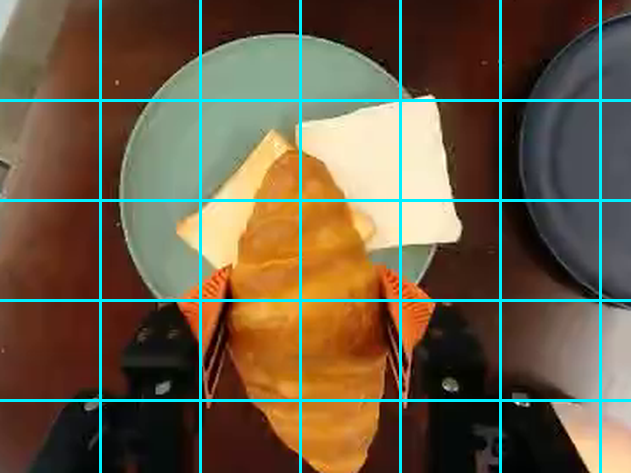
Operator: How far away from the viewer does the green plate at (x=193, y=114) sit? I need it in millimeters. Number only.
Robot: 338
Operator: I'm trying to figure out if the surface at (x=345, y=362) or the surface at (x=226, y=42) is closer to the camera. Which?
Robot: surface at (x=345, y=362)
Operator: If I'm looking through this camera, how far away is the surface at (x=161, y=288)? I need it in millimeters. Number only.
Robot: 331
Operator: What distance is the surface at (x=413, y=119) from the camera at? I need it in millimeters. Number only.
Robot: 318
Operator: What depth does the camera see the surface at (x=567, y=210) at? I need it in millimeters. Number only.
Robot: 353
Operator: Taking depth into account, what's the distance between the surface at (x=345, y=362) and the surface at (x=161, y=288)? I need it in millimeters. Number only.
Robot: 217
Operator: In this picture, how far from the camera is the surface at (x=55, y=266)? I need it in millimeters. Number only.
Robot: 341
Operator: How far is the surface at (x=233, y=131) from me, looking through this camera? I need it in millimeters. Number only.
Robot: 344
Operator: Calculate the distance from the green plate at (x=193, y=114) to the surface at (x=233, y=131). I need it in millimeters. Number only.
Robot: 36
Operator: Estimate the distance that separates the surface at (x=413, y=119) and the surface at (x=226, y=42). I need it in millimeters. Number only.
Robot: 174
